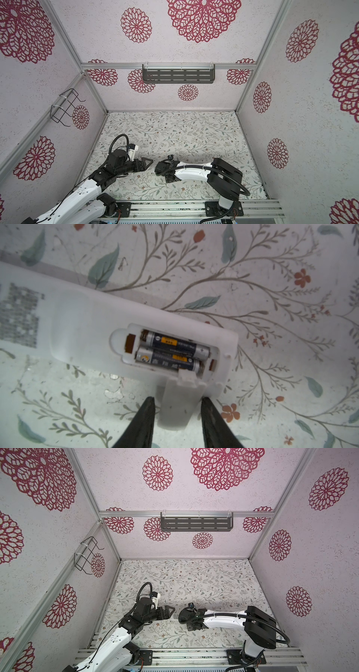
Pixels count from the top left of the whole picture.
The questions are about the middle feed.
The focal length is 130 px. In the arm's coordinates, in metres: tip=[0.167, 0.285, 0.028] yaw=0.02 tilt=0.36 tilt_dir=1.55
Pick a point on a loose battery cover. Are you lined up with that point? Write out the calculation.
Loose battery cover: pixel (179, 410)
Going straight down, the gripper lands at: (177, 404)
Offset right in the picture ~ 0.002 m
Offset up in the picture ~ -0.001 m
Picture right, in the arm's axes = (cos(yaw), sin(yaw)) = (cos(0.02), sin(0.02)) = (1.000, 0.020)
Picture up, in the arm's axes = (-sin(yaw), cos(yaw)) = (-0.020, 1.000)
Move = offset right * picture right + offset up * picture up = 0.002 * (1.000, 0.020) + (-0.001) * (-0.020, 1.000) = (0.002, -0.001) m
Target = tip + move = (0.167, 0.285) + (0.002, -0.001) = (0.169, 0.284) m
Length of the move = sqrt(0.002**2 + (-0.001)**2) = 0.002 m
Lined up (within 0.02 m)? 0.002 < 0.02, so yes
